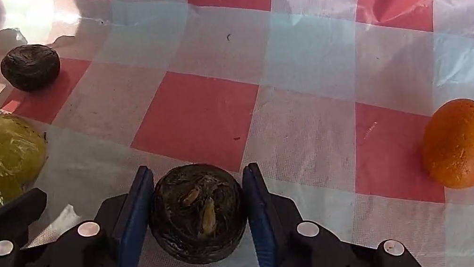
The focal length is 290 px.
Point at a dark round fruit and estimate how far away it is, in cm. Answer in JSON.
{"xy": [197, 215], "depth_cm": 9.6}
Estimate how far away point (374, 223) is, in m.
0.106
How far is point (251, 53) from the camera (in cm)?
17.7
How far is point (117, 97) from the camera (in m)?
0.170
